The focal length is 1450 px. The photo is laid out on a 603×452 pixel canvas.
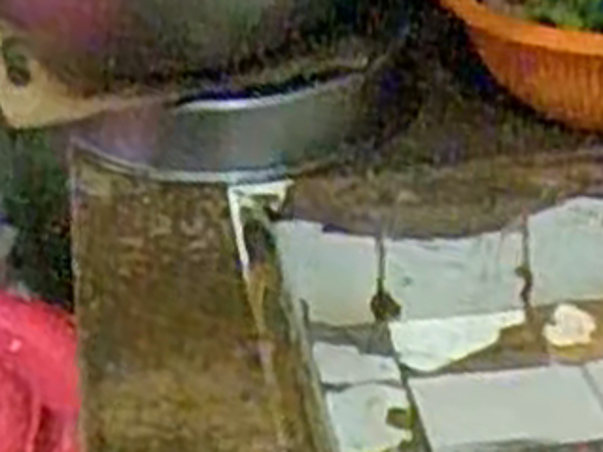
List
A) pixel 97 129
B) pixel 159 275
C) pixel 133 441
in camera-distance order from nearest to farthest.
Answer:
pixel 133 441, pixel 159 275, pixel 97 129

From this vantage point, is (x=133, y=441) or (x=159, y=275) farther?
(x=159, y=275)

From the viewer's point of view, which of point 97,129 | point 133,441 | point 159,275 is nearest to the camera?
point 133,441

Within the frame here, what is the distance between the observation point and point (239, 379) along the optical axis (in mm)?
886

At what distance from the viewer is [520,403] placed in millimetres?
1040

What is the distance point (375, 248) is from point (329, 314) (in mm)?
61

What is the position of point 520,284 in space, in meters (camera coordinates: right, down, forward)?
(0.165, 0.044, 1.108)

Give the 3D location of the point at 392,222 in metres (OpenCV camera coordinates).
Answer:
(0.070, -0.003, 1.124)

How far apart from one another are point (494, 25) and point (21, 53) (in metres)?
0.354

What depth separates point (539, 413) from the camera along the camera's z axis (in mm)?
1031

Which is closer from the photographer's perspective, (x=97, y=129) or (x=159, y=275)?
(x=159, y=275)

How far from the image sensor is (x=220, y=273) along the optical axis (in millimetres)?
984

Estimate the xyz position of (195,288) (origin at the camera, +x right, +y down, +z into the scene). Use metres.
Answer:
(-0.071, 0.042, 0.973)

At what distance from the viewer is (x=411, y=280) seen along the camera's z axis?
3.605ft

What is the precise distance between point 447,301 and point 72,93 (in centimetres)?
32.2

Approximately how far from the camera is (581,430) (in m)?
1.016

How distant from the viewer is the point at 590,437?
3.316 ft

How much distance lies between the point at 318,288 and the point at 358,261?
36mm

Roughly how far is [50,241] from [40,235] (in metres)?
0.013

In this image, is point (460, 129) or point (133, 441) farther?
point (460, 129)

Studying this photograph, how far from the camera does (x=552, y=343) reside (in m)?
1.086

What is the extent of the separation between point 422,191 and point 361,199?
0.054 meters

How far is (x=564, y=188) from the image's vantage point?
1126 mm
